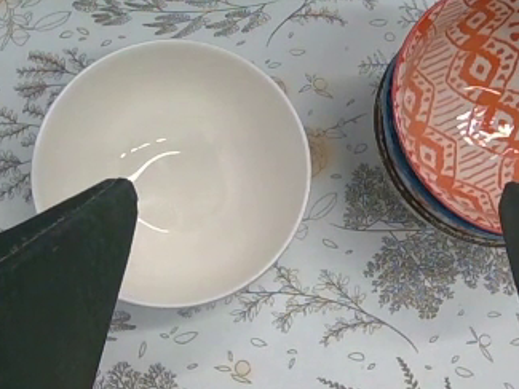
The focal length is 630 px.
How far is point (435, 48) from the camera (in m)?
0.310
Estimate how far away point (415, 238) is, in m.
0.348
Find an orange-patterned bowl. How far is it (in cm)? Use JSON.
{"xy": [511, 86], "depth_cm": 32.7}
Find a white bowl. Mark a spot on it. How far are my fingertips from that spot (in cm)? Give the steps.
Where the fingertips would meet: pixel (317, 196), depth ≈ 14.9 cm
White bowl: pixel (184, 110), depth ≈ 31.3 cm
Ahead = object depth - fingertip depth = 31.3 - 14.9 = 16.4 cm
Right of the fingertips ≈ -6.8 cm
Down from the fingertips ≈ -2.3 cm
Total distance = sqrt(ahead^2 + right^2 + down^2) = sqrt(16.4^2 + (-6.8)^2 + (-2.3)^2) = 17.9 cm
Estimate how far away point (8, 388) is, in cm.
9.1
